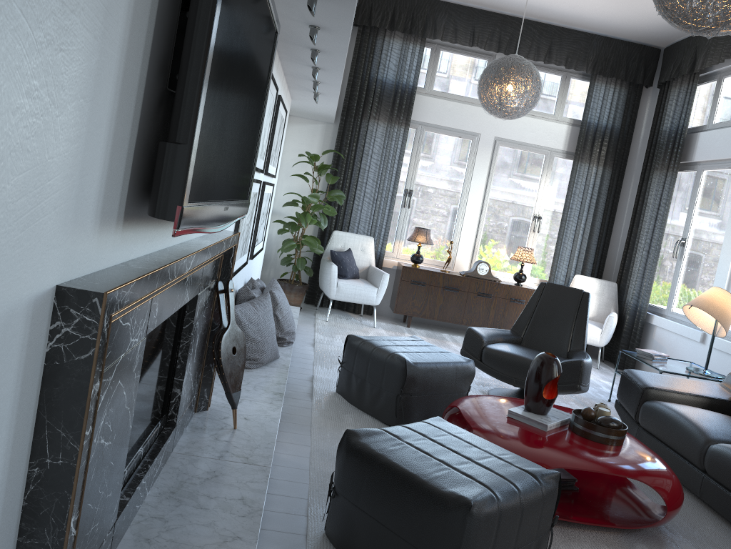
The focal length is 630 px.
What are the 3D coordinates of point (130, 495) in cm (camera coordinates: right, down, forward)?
(-63, 66, 170)

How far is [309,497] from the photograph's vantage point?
2407 mm

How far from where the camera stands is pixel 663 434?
3.38 m

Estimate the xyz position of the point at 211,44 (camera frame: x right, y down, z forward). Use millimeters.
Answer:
(-304, -403, 1249)

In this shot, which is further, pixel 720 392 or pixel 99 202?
pixel 720 392

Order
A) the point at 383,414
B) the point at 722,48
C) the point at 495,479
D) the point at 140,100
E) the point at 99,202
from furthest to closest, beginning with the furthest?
the point at 722,48, the point at 383,414, the point at 495,479, the point at 140,100, the point at 99,202

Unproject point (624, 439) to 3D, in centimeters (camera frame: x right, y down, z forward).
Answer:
(114, 84, 279)

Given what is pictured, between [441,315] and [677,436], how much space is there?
3.18 m

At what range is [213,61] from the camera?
1.32m

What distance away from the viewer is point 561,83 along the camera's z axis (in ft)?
21.9

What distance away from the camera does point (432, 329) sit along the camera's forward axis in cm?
653

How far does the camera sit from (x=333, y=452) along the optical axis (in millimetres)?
2876

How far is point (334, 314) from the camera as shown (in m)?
6.27

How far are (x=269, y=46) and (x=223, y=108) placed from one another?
745mm

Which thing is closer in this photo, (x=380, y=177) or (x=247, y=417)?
(x=247, y=417)

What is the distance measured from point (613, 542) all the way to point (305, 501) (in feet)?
4.02

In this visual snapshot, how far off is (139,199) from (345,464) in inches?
45.8

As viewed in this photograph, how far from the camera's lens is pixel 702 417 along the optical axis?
331cm

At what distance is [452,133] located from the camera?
6.64 metres

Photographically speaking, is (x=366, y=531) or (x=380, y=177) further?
(x=380, y=177)

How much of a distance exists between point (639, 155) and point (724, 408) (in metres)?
3.77

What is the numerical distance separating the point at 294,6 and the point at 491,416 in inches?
78.2

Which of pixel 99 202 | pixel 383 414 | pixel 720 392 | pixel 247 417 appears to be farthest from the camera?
pixel 720 392
